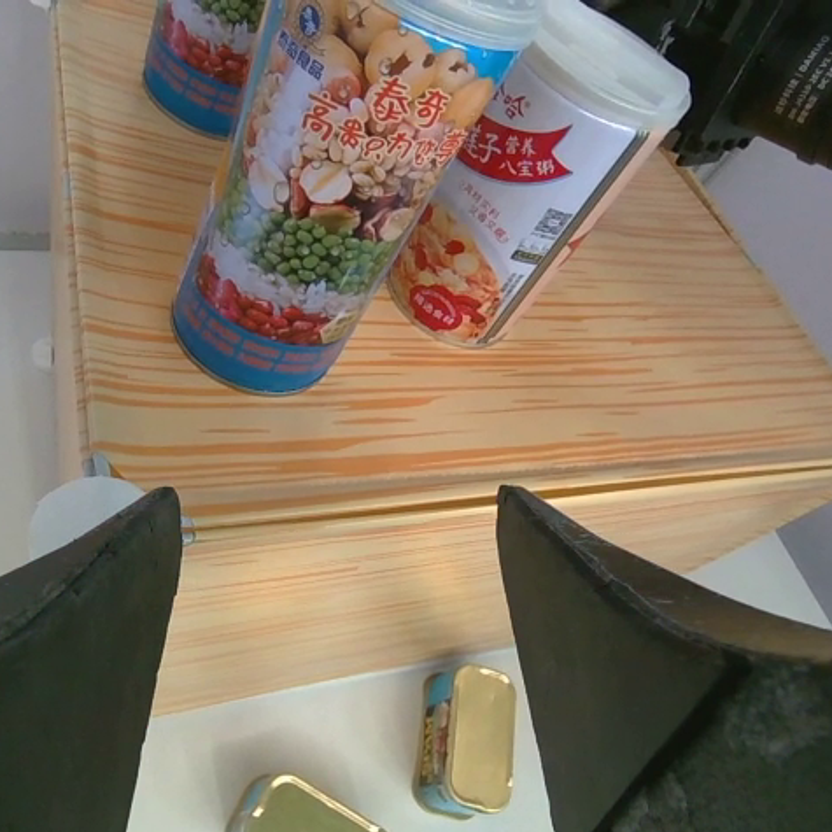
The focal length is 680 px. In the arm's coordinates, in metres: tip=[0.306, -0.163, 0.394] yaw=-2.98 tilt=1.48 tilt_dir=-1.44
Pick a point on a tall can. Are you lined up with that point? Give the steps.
Tall can: at (370, 91)
Going straight down, the gripper lands at: (266, 604)
Error right in the image ≈ -0.008 m, after correcting for the viewing angle (in raw pixels, the point is right of the landing spot)
Error up in the image ≈ 0.082 m
Image right, in the arm's axes = (cos(yaw), sin(yaw)) = (cos(-2.98), sin(-2.98)) = (-0.987, -0.161)
Image up, in the arm's axes = (-sin(yaw), cos(yaw)) = (0.161, -0.987)
Move = error right * image right + error up * image up = -0.008 * (-0.987, -0.161) + 0.082 * (0.161, -0.987) = (0.021, -0.080) m
Target = tip + move = (0.306, -0.163) + (0.021, -0.080) = (0.327, -0.243) m
Length of the move = sqrt(0.021^2 + (-0.080)^2) = 0.083 m
Lined up (within 0.02 m)? 0.083 >= 0.02, so no
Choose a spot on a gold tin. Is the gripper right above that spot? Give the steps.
Gold tin: at (281, 806)
Going straight down, the gripper lands at: (266, 604)
Error right in the image ≈ 0.075 m
Error up in the image ≈ -0.029 m
Image right, in the arm's axes = (cos(yaw), sin(yaw)) = (cos(-2.98), sin(-2.98)) = (-0.987, -0.161)
Image up, in the arm's axes = (-sin(yaw), cos(yaw)) = (0.161, -0.987)
Move = error right * image right + error up * image up = 0.075 * (-0.987, -0.161) + (-0.029) * (0.161, -0.987) = (-0.079, 0.017) m
Target = tip + move = (0.306, -0.163) + (-0.079, 0.017) = (0.227, -0.146) m
Length of the move = sqrt((-0.079)^2 + 0.017^2) = 0.081 m
Lined up (within 0.02 m)? 0.081 >= 0.02, so no
